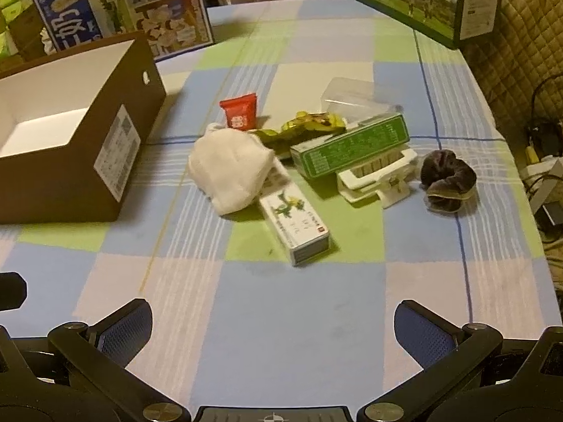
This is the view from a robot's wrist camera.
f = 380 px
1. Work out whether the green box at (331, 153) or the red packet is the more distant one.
the red packet
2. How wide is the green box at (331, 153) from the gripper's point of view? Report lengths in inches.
1.3 inches
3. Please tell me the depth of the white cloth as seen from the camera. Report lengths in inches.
13.9 inches
